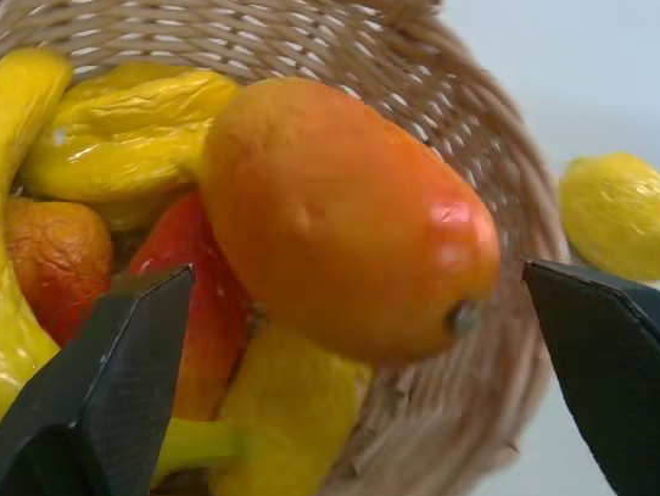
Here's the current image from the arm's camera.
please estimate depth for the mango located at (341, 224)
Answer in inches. It's roughly 4.2 inches from the lens.
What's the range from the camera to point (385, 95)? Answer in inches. That's 8.5 inches.
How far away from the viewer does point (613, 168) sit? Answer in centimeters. Somewhere near 27.8 centimeters.
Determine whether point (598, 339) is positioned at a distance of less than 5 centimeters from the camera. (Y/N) N
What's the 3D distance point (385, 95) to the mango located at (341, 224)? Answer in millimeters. Looks like 129 millimeters.
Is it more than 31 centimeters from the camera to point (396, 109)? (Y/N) N
